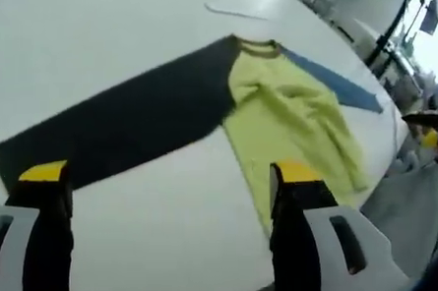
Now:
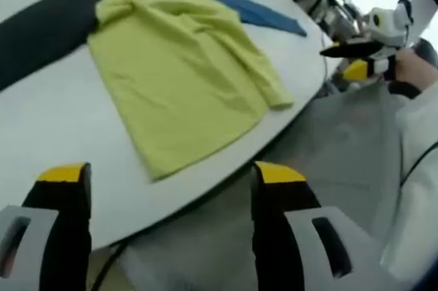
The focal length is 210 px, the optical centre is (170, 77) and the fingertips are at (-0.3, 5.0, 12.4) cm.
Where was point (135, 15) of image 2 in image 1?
[260, 96]
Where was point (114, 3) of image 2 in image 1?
[244, 83]
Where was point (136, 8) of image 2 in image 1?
[261, 89]
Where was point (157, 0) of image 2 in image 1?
[279, 83]
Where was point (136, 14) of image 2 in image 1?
[260, 95]
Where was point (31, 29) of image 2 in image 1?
[164, 99]
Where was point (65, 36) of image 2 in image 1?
[203, 116]
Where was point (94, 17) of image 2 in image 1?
[231, 98]
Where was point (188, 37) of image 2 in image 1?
[302, 123]
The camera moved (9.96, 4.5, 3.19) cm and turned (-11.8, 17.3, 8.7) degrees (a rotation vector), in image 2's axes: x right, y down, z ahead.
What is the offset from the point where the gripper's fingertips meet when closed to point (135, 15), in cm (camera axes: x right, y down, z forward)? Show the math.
In image 1: (260, 96)
Lens distortion: too large to triangulate
Estimated depth ~ 31.1 cm
Right of the camera ~ -5.4 cm
Down from the camera ~ -9.6 cm
From the fingertips = (right, down, depth) - fingertips = (-5.4, -9.6, 31.1) - (-0.3, 5.0, 12.4) = (-5.1, -14.6, 18.7) cm
Would closing now pinch that exact spot? no
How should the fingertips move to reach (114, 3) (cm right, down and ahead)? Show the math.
In image 1: (244, 83)
Lens distortion: too large to triangulate
Estimated depth ~ 29.5 cm
Right of the camera ~ -8.4 cm
Down from the camera ~ -11.2 cm
From the fingertips = (right, down, depth) - fingertips = (-8.4, -11.2, 29.5) - (-0.3, 5.0, 12.4) = (-8.1, -16.2, 17.1) cm
Would closing now pinch that exact spot? no
